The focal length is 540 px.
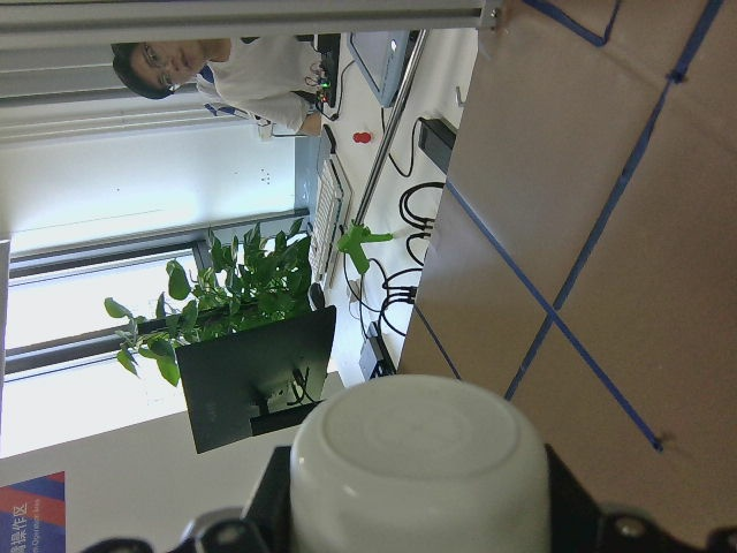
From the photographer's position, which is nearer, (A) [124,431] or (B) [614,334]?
(B) [614,334]

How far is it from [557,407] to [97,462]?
8.101 ft

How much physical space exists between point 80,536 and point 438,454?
2.658 m

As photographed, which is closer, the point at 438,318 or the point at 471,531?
the point at 471,531

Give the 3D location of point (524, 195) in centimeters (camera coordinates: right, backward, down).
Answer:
(16.2, -56.4, -8.6)

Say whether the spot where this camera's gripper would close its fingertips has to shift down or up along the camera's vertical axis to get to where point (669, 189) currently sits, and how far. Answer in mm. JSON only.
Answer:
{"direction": "up", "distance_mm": 124}

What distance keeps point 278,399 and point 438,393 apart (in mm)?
1149

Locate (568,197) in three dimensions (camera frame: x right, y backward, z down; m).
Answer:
(0.186, -0.506, -0.075)

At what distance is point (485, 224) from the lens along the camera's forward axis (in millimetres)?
641

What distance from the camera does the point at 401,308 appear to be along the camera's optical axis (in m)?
1.035

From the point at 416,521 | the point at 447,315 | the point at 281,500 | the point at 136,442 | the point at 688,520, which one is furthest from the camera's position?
the point at 136,442

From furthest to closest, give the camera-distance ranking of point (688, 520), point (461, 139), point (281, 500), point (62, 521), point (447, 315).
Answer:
point (62, 521)
point (447, 315)
point (461, 139)
point (688, 520)
point (281, 500)

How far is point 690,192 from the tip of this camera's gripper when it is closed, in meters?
0.341

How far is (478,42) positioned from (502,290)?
280mm

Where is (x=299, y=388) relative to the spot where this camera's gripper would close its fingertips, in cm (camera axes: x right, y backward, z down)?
(-17.6, -107.8, 20.2)

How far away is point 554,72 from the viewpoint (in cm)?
48.9

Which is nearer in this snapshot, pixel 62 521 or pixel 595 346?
pixel 595 346

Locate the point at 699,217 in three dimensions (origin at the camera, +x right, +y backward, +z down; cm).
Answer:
(23.8, -38.8, -4.3)

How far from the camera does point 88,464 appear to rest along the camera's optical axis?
243.3 cm

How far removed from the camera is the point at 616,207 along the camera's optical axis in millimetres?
456

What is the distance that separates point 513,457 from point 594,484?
0.512 metres

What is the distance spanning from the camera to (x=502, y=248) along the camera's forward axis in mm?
618

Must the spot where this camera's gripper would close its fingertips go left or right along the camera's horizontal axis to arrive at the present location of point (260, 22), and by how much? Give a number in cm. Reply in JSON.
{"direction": "left", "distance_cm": 10.3}

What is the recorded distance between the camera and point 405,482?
105mm

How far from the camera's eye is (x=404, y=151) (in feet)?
3.095

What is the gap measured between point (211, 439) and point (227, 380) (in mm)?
249

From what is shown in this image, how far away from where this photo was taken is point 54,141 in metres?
3.267
